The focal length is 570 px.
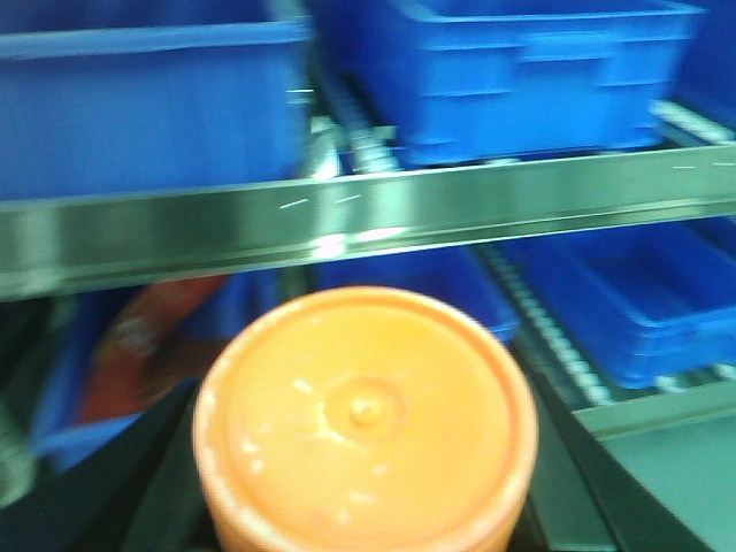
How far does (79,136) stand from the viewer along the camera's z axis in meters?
0.516

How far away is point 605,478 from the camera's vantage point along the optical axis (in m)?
0.079

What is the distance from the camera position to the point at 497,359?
9.2 cm

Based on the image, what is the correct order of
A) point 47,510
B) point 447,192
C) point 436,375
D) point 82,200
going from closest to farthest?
point 47,510, point 436,375, point 82,200, point 447,192

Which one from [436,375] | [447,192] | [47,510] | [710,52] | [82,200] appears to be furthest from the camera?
[710,52]

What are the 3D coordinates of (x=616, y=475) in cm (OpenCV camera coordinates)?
(3.7, 3.2, 7.9)

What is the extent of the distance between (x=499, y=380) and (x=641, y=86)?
695 millimetres

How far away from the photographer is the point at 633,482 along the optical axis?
0.253 ft

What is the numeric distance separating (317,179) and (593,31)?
1.142ft

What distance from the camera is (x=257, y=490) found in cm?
7.7

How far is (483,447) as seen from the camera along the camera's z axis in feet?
0.266

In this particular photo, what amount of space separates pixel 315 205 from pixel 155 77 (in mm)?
192

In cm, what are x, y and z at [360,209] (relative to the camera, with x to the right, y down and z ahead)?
(0.8, -4.3, 60.4)

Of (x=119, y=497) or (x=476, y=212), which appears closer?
(x=119, y=497)

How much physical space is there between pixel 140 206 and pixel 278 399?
0.492m

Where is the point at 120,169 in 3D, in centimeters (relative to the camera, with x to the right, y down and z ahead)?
(-22.1, -7.6, 53.9)

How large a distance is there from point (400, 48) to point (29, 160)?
421 mm

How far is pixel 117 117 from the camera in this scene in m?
0.515

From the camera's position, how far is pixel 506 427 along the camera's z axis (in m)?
0.084

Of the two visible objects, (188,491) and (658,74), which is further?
(658,74)

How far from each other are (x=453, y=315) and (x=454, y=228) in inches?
21.70

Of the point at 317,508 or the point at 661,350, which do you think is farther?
the point at 661,350

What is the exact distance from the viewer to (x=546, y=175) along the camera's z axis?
24.36 inches
